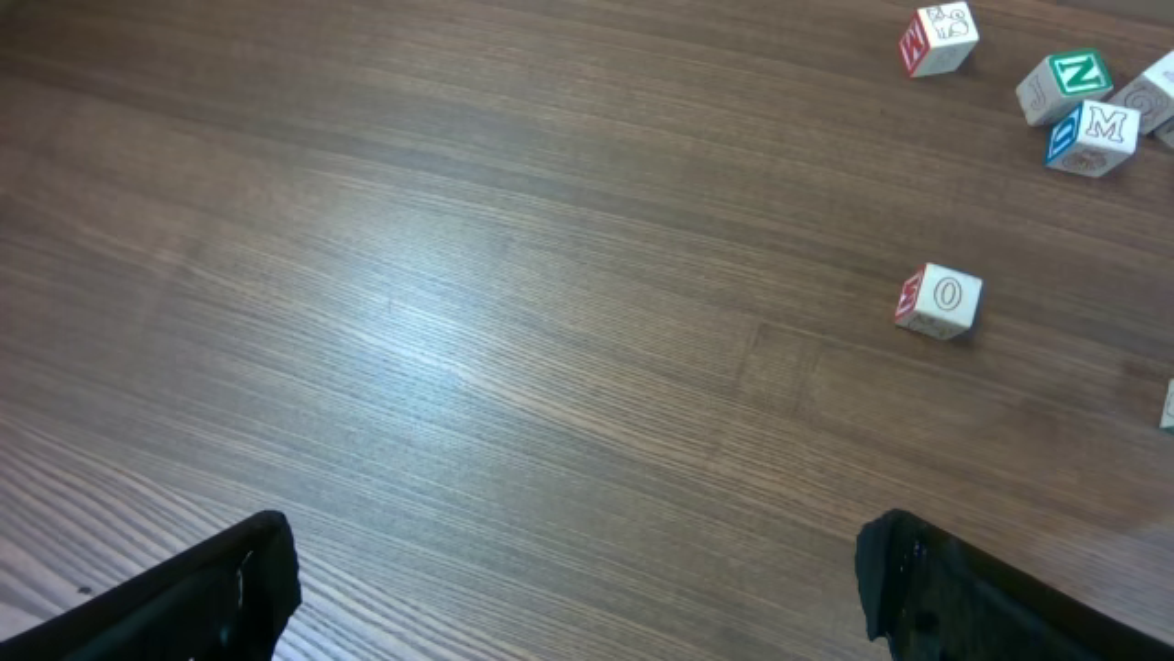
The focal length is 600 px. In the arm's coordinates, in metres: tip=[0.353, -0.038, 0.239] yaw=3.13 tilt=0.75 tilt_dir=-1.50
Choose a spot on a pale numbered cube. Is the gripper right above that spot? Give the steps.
Pale numbered cube: at (1094, 134)
Going straight down, the gripper lands at: (619, 522)
Offset right in the picture ≈ 0.286 m
Offset up in the picture ≈ 0.223 m
Picture right, in the arm's axes = (cos(yaw), sin(yaw)) = (cos(3.13), sin(3.13)) = (-1.000, 0.012)
Picture up, in the arm's axes = (-sin(yaw), cos(yaw)) = (-0.012, -1.000)
Move = offset right × picture right + offset up × picture up = 0.286 × (-1.000, 0.012) + 0.223 × (-0.012, -1.000) = (-0.289, -0.220) m
New position = tip + move = (0.353, -0.038) + (-0.289, -0.220) = (0.064, -0.258) m
Length of the move = √((-0.289)² + (-0.220)²) = 0.363 m
Lined up (within 0.02 m)? 0.363 ≥ 0.02, so no
